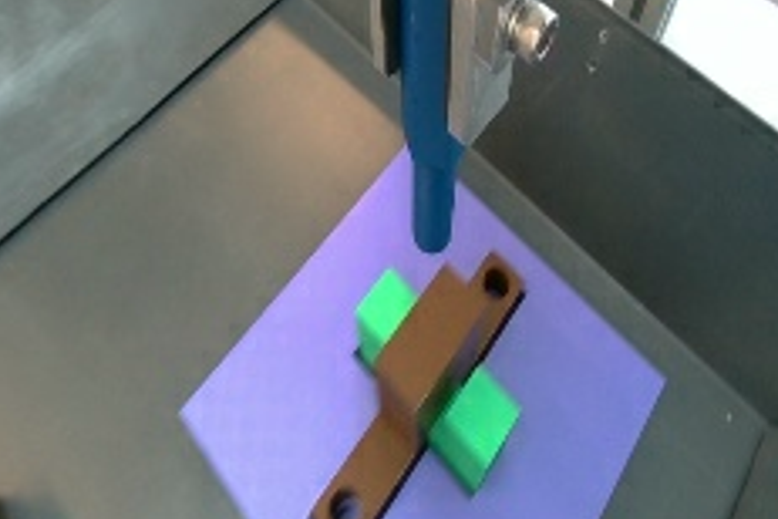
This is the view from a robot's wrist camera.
how long the block seen at (x=473, y=429) in real life
a: 106 mm
b: 54 mm
b

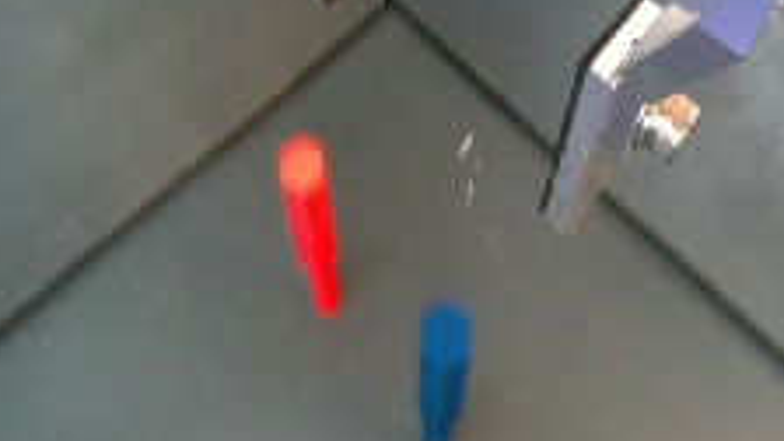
how long the red peg seen at (x=299, y=162) in real life
a: 100 mm
b: 68 mm
c: 211 mm
d: 145 mm
a

